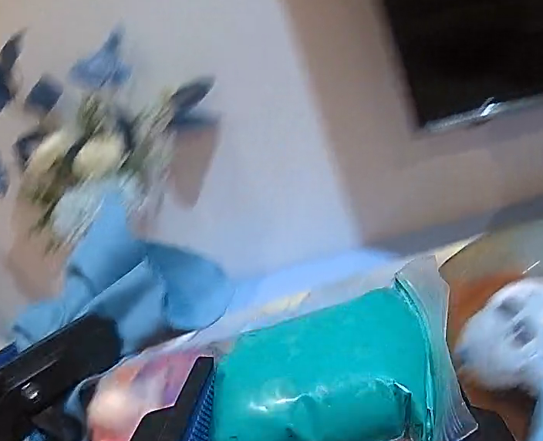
- How far away from the viewer does the point at column 388, row 211 sit, in centimetres? Return JSON.
- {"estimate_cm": 57.0}
- How far away from the viewer does the point at column 465, row 268 sit, in centimetres? Return JSON.
- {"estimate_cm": 35.9}
- What distance separates the point at column 233, row 409 from the camera, in centimetres? Return JSON.
- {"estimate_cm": 9.7}
